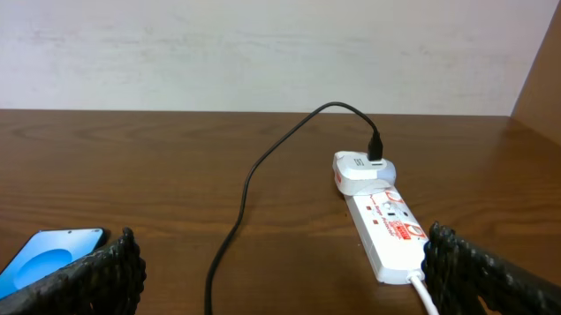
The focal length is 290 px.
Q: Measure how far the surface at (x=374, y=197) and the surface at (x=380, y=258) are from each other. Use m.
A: 0.090
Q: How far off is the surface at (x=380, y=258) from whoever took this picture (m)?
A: 0.275
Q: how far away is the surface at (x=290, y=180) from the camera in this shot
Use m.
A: 0.417
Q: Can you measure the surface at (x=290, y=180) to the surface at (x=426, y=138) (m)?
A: 0.303
